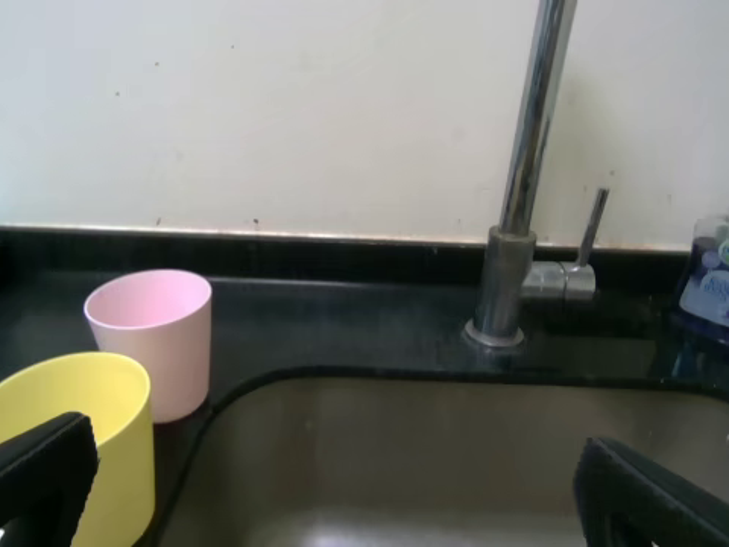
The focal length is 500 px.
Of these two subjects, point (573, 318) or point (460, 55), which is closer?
point (460, 55)

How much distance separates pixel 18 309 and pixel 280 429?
0.27 meters

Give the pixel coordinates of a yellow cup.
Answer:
(123, 474)

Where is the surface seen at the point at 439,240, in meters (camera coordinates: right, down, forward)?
(0.075, -0.033, 0.510)

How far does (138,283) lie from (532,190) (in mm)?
292

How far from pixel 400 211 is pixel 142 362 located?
11.47 inches

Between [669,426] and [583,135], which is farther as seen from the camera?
[583,135]

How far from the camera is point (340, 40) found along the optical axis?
1.416 ft

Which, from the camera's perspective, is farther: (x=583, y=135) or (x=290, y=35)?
(x=583, y=135)

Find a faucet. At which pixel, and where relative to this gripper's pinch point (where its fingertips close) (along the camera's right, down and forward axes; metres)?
[527,167], offset (0.125, -0.113, 0.277)

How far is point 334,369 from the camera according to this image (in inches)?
15.44

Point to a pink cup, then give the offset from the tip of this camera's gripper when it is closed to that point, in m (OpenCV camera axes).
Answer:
(151, 338), offset (-0.119, 0.002, 0.186)

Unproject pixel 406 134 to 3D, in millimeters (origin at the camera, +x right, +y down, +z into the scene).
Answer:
(38, -129, 467)

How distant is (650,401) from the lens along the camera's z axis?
0.41 meters

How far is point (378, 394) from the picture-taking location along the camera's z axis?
1.305 feet

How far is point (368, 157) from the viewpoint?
0.47m

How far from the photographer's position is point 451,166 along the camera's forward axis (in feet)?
1.58

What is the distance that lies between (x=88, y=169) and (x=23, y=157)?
0.06 meters

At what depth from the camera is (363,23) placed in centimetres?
42.7

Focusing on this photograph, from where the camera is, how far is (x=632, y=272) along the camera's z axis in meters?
0.52
